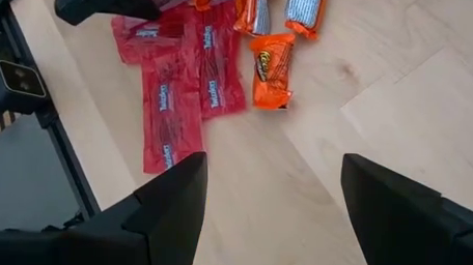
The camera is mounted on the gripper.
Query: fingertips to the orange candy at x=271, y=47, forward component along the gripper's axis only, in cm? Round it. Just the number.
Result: 19
